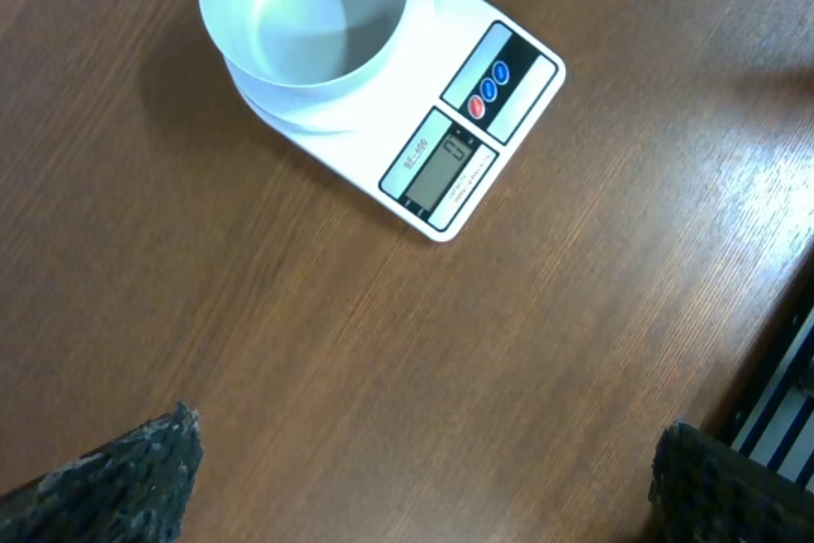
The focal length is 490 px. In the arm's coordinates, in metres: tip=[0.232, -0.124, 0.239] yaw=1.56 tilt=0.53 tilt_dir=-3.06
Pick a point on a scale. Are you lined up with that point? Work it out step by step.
Scale: pixel (415, 127)
Spot straight below the gripper: (453, 344)
Offset right in the picture ≈ -0.027 m
Offset up in the picture ≈ 0.147 m
Picture right, in the arm's axes = (cos(yaw), sin(yaw)) = (cos(1.56), sin(1.56)) = (0.011, 1.000)
Picture up, in the arm's axes = (-sin(yaw), cos(yaw)) = (-1.000, 0.011)
Move = offset right * picture right + offset up * picture up = -0.027 * (0.011, 1.000) + 0.147 * (-1.000, 0.011) = (-0.147, -0.025) m
Target = tip + move = (0.232, -0.124) + (-0.147, -0.025) = (0.085, -0.149) m
Length of the move = sqrt((-0.147)^2 + (-0.025)^2) = 0.149 m
Lined up (within 0.02 m)? 0.149 >= 0.02, so no
